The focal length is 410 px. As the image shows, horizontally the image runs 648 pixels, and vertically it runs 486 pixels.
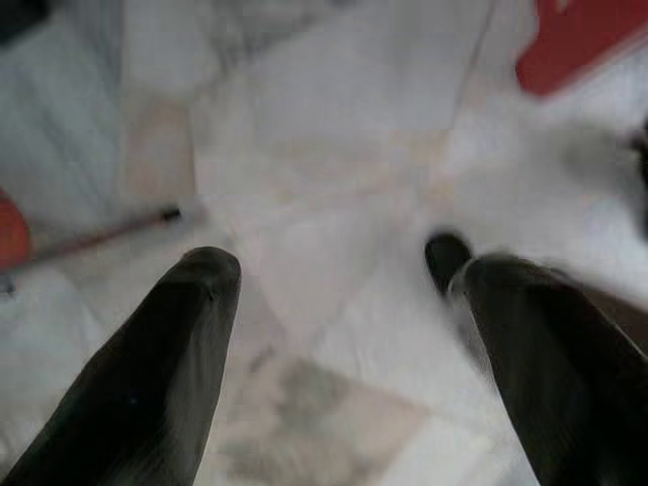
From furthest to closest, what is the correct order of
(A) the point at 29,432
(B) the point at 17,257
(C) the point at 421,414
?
1. (A) the point at 29,432
2. (B) the point at 17,257
3. (C) the point at 421,414

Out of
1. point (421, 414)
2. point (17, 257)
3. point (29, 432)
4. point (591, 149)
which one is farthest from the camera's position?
point (29, 432)

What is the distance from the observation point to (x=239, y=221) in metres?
0.661

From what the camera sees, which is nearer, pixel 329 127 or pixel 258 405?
pixel 329 127

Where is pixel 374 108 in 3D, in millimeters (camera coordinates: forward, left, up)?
(595, -68, 197)

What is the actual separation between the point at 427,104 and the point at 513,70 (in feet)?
0.401

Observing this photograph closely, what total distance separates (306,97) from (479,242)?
335 mm

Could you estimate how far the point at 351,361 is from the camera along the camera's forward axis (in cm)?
67.2

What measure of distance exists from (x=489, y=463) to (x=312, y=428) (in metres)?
0.297

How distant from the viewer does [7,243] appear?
2.468 ft

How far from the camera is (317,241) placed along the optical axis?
25.37 inches

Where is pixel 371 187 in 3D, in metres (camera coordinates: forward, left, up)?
(0.616, -0.065, 0.084)

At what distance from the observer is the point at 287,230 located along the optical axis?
650mm

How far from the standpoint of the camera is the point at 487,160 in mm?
585

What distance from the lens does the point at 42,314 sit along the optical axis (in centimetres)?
80.4

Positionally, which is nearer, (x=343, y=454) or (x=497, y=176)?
(x=497, y=176)

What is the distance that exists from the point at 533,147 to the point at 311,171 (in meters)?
0.320

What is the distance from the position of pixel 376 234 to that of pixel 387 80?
0.737ft

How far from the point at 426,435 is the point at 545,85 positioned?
0.553 metres

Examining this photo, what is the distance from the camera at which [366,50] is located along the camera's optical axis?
1.909ft

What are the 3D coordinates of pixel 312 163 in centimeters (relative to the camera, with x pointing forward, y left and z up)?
(62.3, 2.3, 12.3)

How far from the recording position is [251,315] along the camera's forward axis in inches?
27.13

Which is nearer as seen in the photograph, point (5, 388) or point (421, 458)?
point (421, 458)
